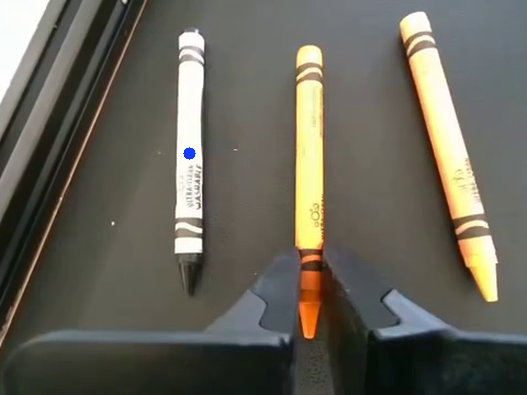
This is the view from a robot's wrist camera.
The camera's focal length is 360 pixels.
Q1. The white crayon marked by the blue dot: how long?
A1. 3.5in

